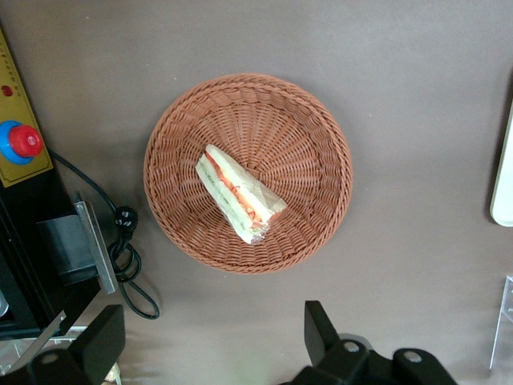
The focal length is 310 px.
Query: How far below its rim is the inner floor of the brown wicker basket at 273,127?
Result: 42 mm.
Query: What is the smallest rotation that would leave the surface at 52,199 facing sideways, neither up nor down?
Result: 4°.
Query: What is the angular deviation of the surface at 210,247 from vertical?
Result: 43°.
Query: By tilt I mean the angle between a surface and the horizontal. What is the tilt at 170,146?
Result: 58°.
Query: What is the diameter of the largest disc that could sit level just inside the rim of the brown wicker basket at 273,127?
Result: 273 mm.
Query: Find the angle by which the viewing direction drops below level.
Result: 71°.
